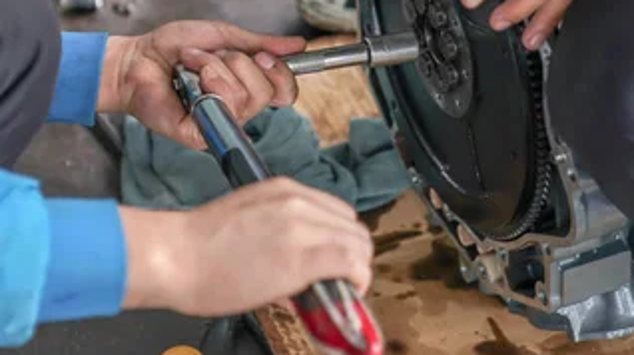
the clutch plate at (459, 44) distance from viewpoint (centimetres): 150
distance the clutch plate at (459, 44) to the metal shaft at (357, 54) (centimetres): 8
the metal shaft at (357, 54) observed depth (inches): 59
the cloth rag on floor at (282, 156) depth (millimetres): 1711
